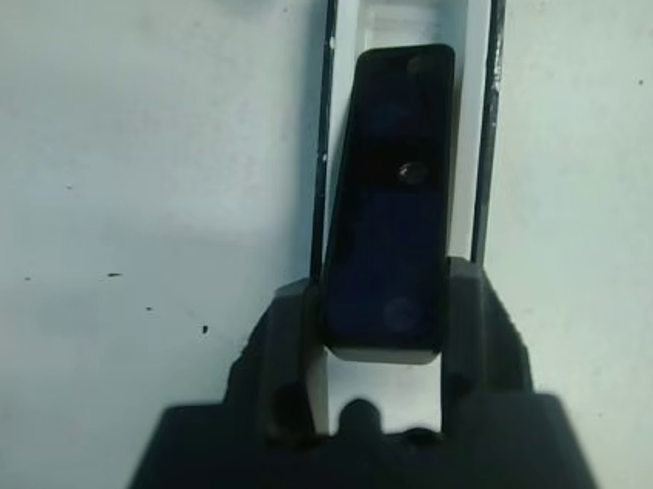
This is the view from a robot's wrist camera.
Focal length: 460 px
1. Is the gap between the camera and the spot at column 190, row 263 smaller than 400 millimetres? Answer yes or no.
Yes.
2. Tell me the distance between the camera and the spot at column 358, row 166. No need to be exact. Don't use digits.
One hundred nineteen millimetres.
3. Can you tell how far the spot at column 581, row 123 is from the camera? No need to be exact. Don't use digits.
One hundred fifty-eight millimetres.
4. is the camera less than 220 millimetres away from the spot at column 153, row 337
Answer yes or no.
Yes.
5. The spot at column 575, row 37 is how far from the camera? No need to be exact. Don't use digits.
One hundred sixty millimetres.
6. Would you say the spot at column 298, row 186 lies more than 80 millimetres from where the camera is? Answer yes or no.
Yes.
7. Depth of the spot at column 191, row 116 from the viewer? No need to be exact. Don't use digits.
One hundred fifty-three millimetres.
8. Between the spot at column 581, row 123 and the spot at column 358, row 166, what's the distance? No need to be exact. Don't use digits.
Ninety-three millimetres.
